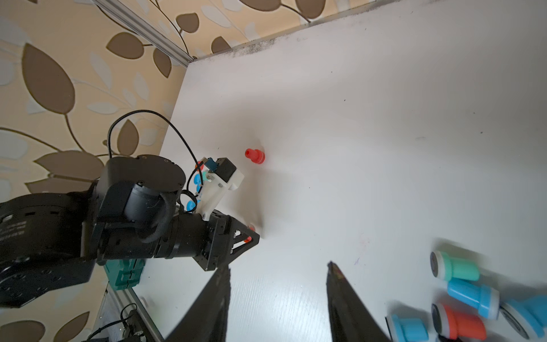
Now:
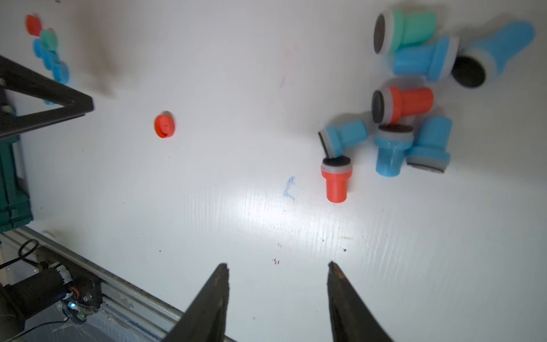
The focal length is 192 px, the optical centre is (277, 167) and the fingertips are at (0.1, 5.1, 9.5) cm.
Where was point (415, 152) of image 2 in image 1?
out of view
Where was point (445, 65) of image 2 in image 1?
[491, 309]
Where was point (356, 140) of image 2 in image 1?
[418, 338]
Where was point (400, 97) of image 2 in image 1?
[454, 320]
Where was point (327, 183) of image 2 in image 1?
out of view
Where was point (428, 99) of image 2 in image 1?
[480, 330]
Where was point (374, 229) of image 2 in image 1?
out of view
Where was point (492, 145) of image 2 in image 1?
out of view
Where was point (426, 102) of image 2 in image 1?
[479, 332]
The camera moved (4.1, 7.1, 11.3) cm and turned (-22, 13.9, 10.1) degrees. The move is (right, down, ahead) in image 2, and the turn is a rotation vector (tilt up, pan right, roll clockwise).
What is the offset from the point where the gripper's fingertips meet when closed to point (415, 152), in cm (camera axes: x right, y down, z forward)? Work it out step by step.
In image 1: out of view, so can't triangulate
Depth ≈ 13.8 cm
Right of the camera = (x - centre x) · depth / focal length = (415 - 277) · 13.8 / 192 = 9.9 cm
Down from the camera = (y - centre y) · depth / focal length = (152 - 167) · 13.8 / 192 = -1.1 cm
Offset = (right, down, depth) - fingertips = (9.9, -1.1, 13.8) - (0.1, 5.1, 9.5) = (9.8, -6.2, 4.3) cm
If I closed now, would that point be between the fingertips? no
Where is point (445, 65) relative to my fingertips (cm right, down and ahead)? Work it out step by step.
In image 1: (491, 309)
Lens distortion: small, but non-square pixels can throw off triangulation
Depth ≈ 12.3 cm
Right of the camera ≈ 10.7 cm
Down from the camera ≈ -6.2 cm
Offset = (right, down, depth) - fingertips = (10.7, -6.2, 12.3) - (0.1, 5.1, 9.5) = (10.6, -11.3, 2.8) cm
If I closed now, would that point be between the fingertips? no
